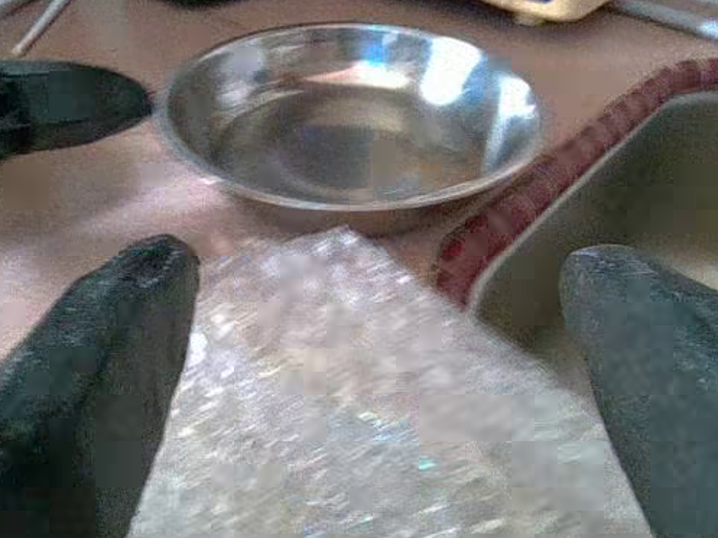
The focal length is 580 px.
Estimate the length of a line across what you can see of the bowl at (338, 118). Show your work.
True size ≈ 15.2 cm
Endpoints: (169, 85), (533, 156)
Size in the image = √((533 − 169)² + (156 − 85)²) = 371 px
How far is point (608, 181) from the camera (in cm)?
29.9
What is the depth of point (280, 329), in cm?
14.0
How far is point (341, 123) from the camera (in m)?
0.274
